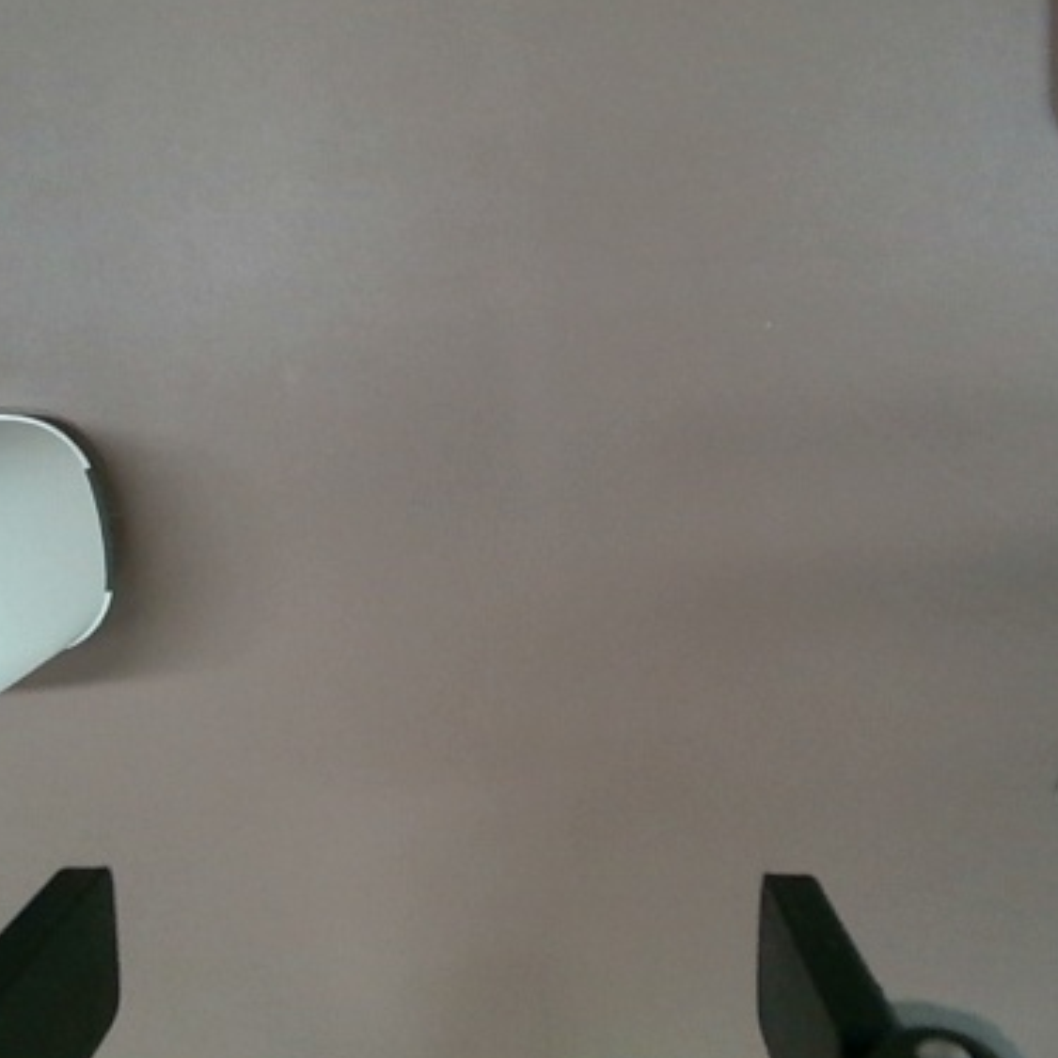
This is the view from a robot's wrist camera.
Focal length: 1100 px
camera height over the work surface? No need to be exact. 60cm
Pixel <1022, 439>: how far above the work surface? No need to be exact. 0cm
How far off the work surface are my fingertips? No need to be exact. 45cm
